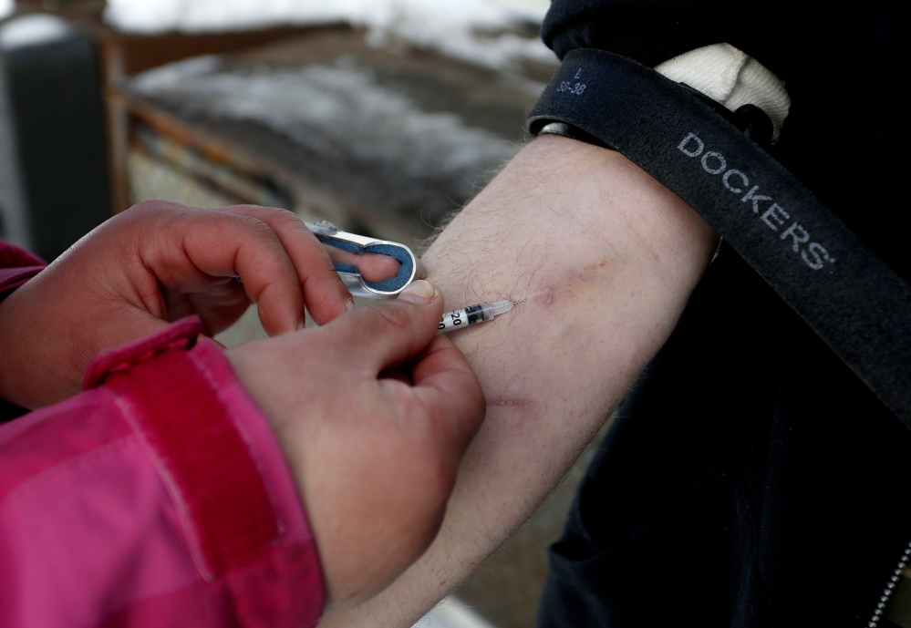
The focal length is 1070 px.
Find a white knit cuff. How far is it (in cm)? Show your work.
Location: (731, 80)
Opposite edges: (675, 56), (790, 105)
Span in pixels = √((790 - 675)² + (105 - 56)²) = 125 px
True span ≈ 5.8 cm
Depth = focal length × true span / span in pixels = 1070 × 5.8 / 125 = 49.6 cm
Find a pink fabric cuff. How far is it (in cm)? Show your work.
Location: (219, 472)
Opposite edges: (145, 338), (306, 625)
Span in pixels = √((306 - 145)² + (625 - 338)²) = 329 px
True span ≈ 11.7 cm
Depth = focal length × true span / span in pixels = 1070 × 11.7 / 329 = 38.1 cm
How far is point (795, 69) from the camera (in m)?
0.48
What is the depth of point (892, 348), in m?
0.44
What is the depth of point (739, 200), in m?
0.47
